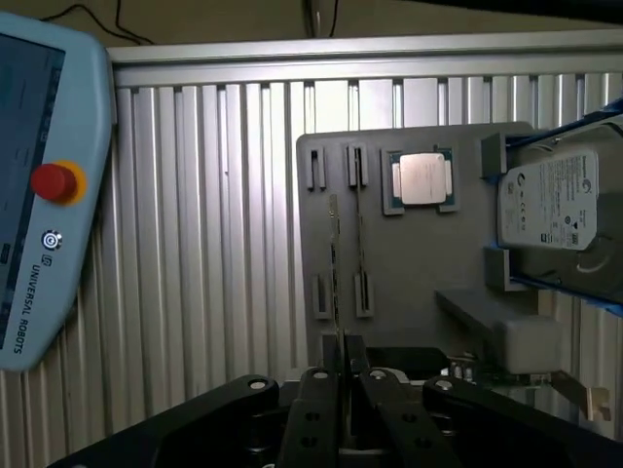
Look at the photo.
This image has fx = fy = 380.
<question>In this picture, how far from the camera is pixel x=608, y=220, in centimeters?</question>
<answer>20.6 centimeters, roughly.</answer>
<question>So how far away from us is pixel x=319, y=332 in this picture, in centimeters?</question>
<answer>It's 34.3 centimeters away.</answer>
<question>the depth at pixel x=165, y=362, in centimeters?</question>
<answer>The camera is 36.1 centimeters from pixel x=165, y=362.</answer>
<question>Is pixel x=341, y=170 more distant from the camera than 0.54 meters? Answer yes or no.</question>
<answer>no</answer>
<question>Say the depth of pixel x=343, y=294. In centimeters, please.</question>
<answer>The depth is 33.8 centimeters.</answer>
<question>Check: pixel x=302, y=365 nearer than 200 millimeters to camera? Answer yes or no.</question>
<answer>no</answer>
